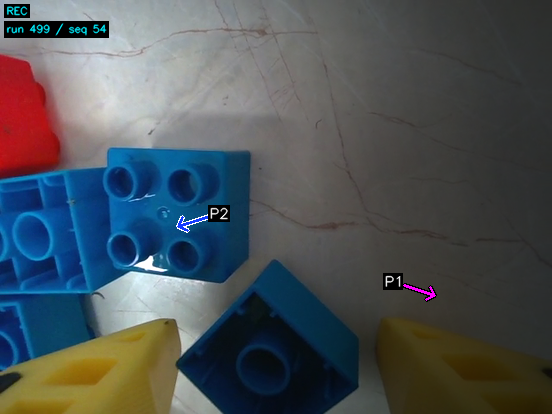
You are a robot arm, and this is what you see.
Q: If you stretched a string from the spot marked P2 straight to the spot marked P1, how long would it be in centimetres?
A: 6.7 centimetres
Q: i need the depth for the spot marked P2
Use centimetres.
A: 8.0 centimetres
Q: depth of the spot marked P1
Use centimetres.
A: 8.7 centimetres
